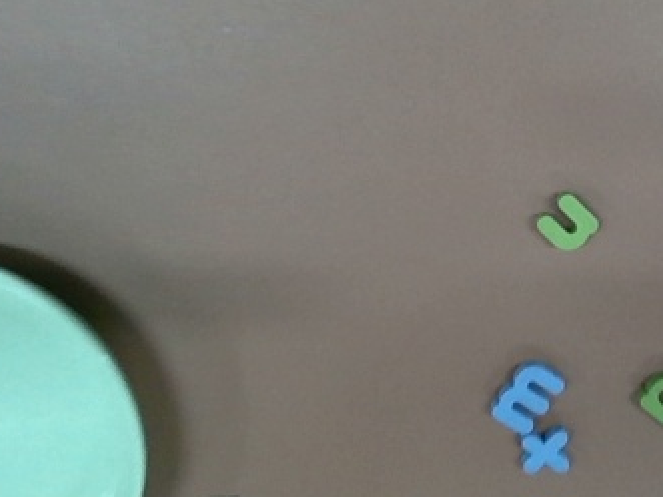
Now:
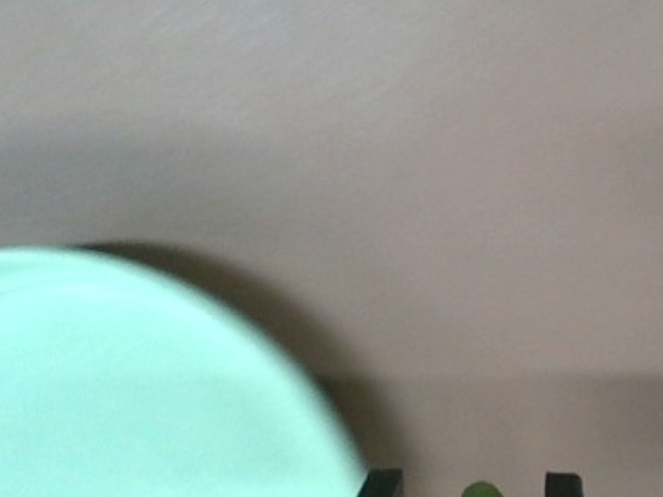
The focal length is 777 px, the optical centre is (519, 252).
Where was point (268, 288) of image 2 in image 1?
[70, 272]
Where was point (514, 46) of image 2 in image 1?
[229, 132]
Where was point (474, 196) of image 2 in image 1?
[206, 220]
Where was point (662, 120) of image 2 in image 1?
[319, 181]
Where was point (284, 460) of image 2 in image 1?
[81, 383]
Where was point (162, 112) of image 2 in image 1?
out of view
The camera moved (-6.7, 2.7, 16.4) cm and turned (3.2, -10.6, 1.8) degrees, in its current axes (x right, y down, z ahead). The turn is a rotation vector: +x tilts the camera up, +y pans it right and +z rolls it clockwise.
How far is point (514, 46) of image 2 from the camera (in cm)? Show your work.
Match in image 1: (229, 132)
Lens distortion: small
Corrected for the turn = (229, 132) rotated by (-3.2, 10.6, -1.8) degrees = (382, 187)
Parallax in y = 187 − 46 = 141 px
Pixels from centre = 187 − 252 = -65 px
Depth = (focal length × move down − pixels from centre × move ahead) ÷ parallax = (777 × 2.7 − (-65) × 16.4) ÷ 141 = (2097.9 − (-1066)) ÷ 141 = 3163.9 ÷ 141 = 22.4 cm
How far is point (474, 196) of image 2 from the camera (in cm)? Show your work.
Match in image 1: (206, 220)
Lens distortion: small
Corrected for the turn = (206, 220) rotated by (-3.2, 10.6, -1.8) degrees = (363, 271)
Parallax in x = 363 − 474 = -111 px
Pixels from centre = 363 − 519 = -156 px
Depth = (focal length × move right − pixels from centre × move ahead) ÷ parallax = (777 × (-6.7) − (-156) × 16.4) ÷ (-111) = (-5205.9 − (-2558.4)) ÷ (-111) = -2647.5 ÷ (-111) = 23.9 cm
